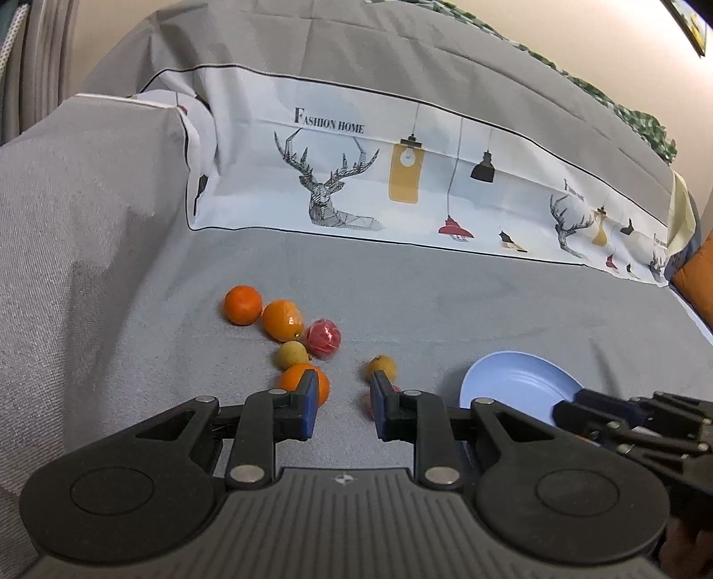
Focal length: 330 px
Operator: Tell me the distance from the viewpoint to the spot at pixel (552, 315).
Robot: ~45.4 cm
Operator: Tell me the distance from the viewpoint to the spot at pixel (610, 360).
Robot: ~39.3 cm
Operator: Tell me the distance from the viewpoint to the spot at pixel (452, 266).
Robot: ~50.0 cm
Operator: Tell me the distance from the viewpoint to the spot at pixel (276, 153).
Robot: ~49.8 cm
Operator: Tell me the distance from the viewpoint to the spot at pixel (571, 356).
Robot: ~38.4 cm
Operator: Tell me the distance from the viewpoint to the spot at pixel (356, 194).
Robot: ~57.1 cm
